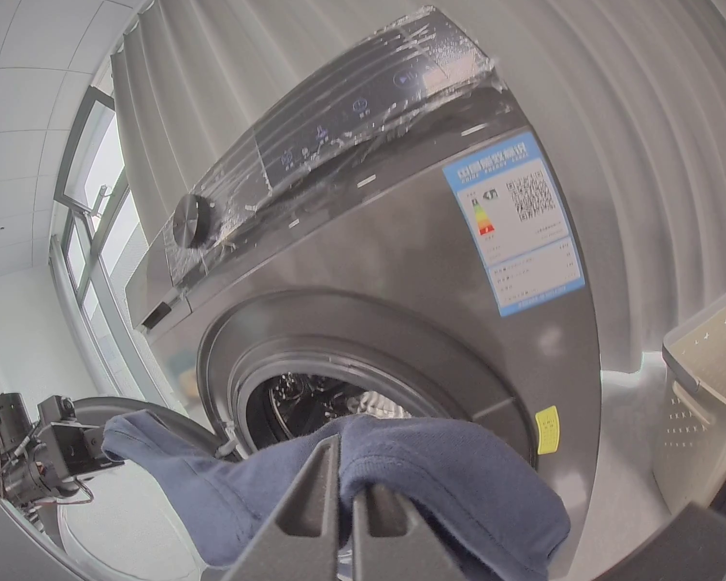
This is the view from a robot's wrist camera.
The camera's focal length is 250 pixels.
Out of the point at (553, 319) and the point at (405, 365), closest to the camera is the point at (553, 319).
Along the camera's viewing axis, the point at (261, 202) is 19.3 cm out.
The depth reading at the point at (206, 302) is 25.7 cm.
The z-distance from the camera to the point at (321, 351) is 23.7 cm.
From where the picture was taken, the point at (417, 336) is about 20.0 cm away.
